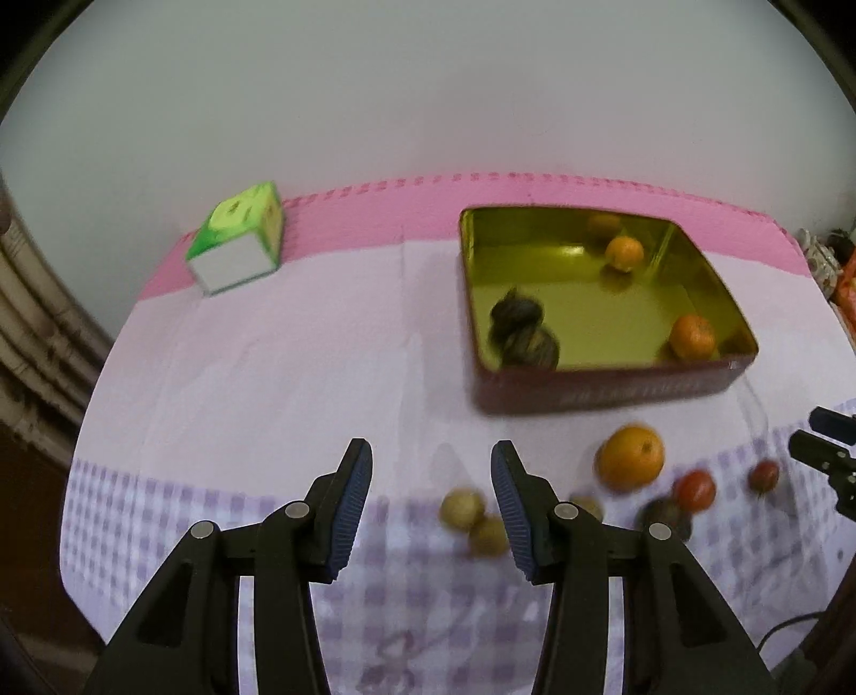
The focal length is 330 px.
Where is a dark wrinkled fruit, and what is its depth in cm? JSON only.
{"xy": [533, 346], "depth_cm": 20.5}
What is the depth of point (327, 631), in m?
0.139
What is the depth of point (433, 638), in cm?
13.5
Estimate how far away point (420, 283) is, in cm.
28.6
